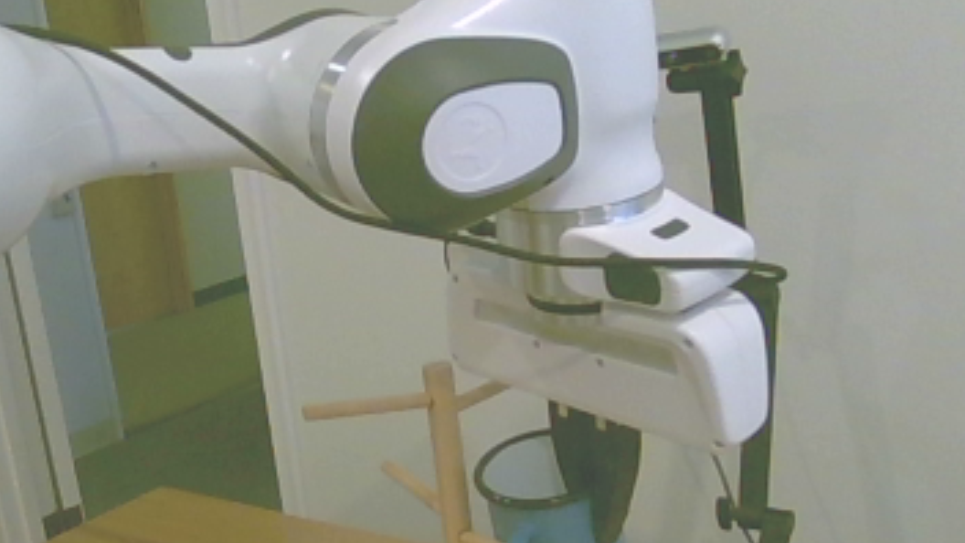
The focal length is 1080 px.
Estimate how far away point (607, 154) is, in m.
0.51
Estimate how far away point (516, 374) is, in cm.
62.6
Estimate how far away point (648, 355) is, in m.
0.54
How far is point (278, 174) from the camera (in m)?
0.57
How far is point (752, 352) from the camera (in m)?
0.52
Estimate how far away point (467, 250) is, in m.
0.64
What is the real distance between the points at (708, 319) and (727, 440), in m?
0.06
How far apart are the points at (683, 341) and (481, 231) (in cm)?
15.4
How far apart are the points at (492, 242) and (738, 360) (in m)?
0.17
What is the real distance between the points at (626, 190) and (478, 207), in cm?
8.8
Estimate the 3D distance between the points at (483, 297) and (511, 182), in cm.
15.6
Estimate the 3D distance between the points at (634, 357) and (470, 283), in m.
0.12
